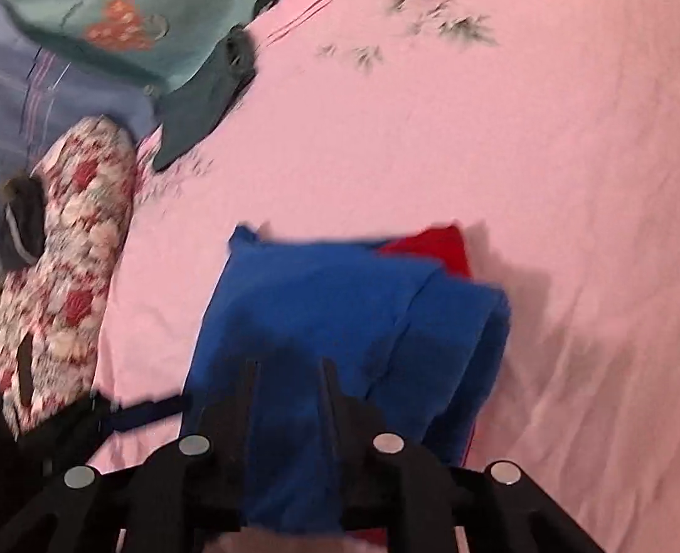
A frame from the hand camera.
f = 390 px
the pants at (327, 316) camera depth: 0.172 metres.
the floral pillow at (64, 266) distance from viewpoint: 0.583 metres.
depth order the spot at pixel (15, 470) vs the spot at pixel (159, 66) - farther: The spot at pixel (159, 66).
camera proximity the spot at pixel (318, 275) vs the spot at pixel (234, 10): The spot at pixel (318, 275).
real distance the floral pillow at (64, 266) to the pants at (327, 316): 0.649 metres.
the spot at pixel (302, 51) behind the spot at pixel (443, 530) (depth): 0.367 metres.
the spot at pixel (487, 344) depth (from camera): 0.140 metres.
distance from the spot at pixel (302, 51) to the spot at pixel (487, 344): 0.423 metres.
